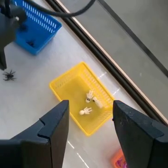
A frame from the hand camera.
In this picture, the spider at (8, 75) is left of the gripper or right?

Left, I think.

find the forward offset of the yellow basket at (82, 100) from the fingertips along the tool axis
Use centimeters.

Still 27.6 cm.

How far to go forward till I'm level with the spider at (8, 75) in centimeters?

27.8 cm along the approach axis.

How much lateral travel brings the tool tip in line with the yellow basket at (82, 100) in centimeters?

My estimate is 0.6 cm to the left.

